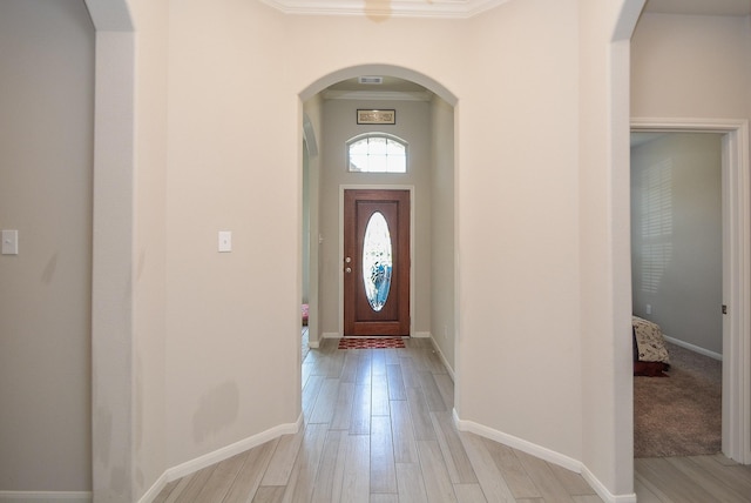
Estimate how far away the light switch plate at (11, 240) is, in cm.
179.0
